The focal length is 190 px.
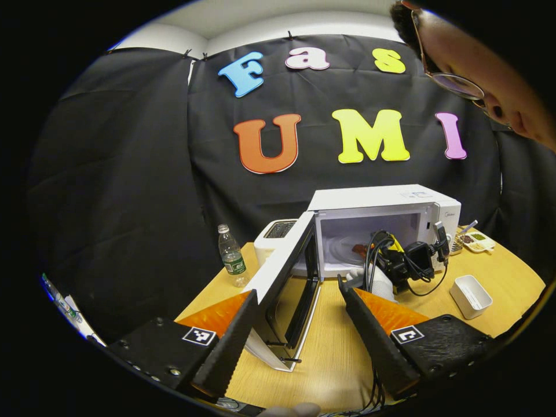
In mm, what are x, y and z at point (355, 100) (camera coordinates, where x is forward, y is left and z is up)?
(665, -336, 576)

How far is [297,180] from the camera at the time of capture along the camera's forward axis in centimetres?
78.3

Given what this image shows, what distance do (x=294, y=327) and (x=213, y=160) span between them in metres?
0.793

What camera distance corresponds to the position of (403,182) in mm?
685

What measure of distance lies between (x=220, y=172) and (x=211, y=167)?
53 millimetres

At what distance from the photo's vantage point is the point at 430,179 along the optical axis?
0.639m

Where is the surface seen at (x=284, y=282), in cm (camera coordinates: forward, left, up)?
(20.6, -0.5, -10.1)

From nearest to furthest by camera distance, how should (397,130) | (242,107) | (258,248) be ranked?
1. (258,248)
2. (397,130)
3. (242,107)

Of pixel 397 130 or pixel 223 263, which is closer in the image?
pixel 397 130

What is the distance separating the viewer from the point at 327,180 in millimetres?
765

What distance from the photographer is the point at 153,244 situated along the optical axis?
666mm

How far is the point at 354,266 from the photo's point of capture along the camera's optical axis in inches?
17.91

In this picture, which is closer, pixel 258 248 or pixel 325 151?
pixel 258 248

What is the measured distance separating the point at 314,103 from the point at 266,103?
0.224m

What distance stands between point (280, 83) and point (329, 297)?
3.285ft

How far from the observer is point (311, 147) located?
75.0cm

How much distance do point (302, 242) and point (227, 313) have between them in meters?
0.210

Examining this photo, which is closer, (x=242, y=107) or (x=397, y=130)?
(x=397, y=130)

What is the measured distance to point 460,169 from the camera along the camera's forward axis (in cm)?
56.8

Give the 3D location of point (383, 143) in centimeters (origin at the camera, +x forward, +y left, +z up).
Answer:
(68.3, -46.0, 33.6)

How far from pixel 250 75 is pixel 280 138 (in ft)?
1.495

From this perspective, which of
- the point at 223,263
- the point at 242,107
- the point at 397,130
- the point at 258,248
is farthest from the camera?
the point at 223,263

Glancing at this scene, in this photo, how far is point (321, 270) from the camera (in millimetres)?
463
